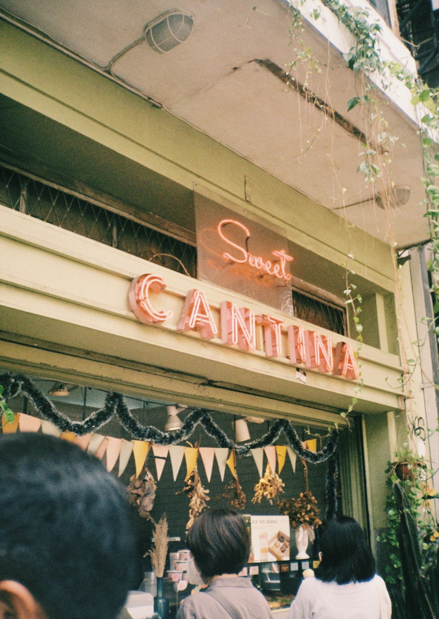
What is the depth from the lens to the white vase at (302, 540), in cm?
611.3
